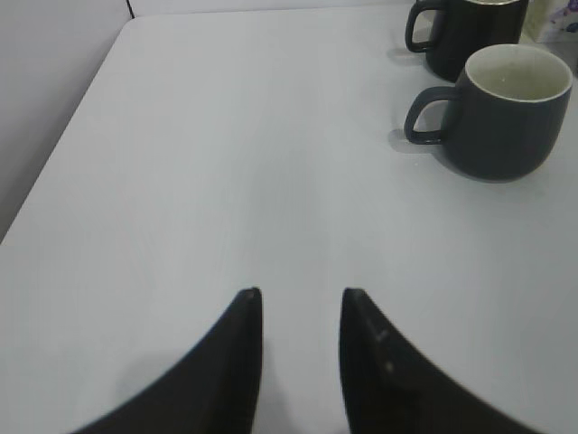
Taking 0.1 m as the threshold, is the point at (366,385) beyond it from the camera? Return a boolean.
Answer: False
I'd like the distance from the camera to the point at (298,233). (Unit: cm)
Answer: 35.0 cm.
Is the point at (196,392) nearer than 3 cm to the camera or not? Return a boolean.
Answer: False
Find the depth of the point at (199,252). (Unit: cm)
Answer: 34.5 cm.
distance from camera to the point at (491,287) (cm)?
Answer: 30.9 cm.
